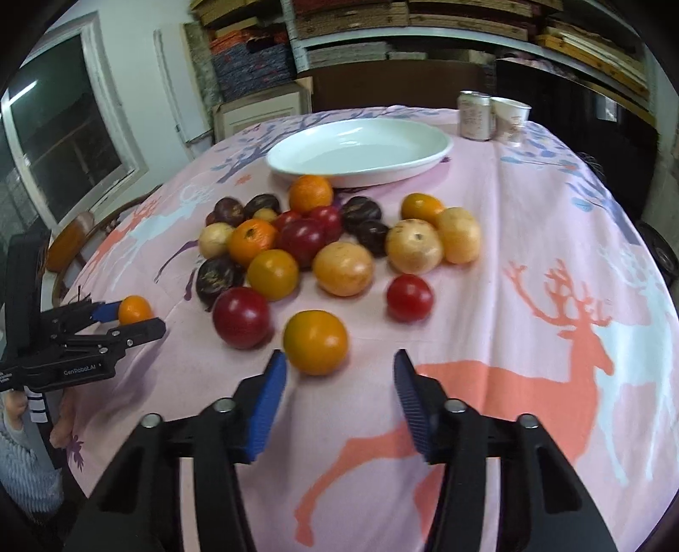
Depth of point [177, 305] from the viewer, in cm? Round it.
21 centimetres

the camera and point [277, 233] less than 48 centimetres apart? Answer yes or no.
yes

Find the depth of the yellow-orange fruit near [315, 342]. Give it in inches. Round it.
5 inches

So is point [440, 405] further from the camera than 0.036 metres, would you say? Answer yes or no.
yes

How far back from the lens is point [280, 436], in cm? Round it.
13 centimetres

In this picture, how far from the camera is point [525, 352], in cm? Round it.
13 centimetres

